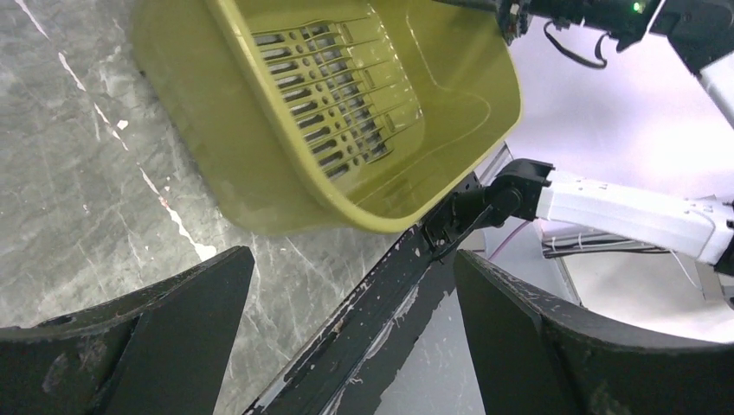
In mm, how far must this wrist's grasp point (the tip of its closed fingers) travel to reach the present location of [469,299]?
49

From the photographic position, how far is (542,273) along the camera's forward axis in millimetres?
814

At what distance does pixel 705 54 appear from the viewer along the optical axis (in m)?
0.337

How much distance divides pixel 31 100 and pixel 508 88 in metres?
0.474

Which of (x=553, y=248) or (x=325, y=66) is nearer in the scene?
(x=325, y=66)

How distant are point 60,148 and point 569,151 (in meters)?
0.798

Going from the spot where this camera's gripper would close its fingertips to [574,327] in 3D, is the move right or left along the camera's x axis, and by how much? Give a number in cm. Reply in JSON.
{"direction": "right", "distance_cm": 4.7}

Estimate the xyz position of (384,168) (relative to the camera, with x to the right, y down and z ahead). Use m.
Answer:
(0.025, -0.055, 0.494)

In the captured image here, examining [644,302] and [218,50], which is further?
[644,302]

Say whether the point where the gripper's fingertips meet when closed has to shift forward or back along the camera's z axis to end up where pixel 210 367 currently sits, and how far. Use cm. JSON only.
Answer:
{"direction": "back", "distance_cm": 3.5}

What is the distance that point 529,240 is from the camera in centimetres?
80.1

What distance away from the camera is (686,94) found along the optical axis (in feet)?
1.973

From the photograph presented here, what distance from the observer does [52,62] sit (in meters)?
0.275

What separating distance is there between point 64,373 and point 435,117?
0.536 m

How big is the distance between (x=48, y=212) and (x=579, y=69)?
772 mm

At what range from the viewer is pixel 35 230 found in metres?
0.249

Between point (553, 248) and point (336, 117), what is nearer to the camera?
point (336, 117)

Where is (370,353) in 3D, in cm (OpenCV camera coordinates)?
(0.5, 16.3, 42.3)

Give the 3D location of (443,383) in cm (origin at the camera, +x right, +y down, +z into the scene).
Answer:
(10.5, 23.5, 50.3)

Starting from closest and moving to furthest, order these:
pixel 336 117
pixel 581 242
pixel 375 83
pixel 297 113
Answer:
pixel 297 113, pixel 336 117, pixel 375 83, pixel 581 242

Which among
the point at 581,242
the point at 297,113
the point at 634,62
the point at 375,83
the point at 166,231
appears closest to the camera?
the point at 166,231

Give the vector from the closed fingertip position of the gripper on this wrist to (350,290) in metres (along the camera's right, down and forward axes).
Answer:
(-0.011, 0.076, 0.279)

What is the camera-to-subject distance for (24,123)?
0.256m

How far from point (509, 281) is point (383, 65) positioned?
48.1 centimetres

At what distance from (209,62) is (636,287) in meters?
0.958

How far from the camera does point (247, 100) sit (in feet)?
0.744

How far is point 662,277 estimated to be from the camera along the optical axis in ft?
2.574
